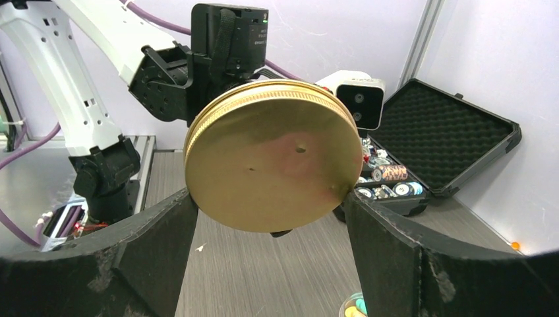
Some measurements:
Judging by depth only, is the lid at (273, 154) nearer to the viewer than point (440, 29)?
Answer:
yes
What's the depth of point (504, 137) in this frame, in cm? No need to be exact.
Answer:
56 centimeters
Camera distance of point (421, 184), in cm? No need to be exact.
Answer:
63 centimeters
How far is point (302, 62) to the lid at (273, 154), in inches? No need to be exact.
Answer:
27 inches
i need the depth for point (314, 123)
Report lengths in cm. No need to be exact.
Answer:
11 centimeters
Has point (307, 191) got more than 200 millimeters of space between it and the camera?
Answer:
no
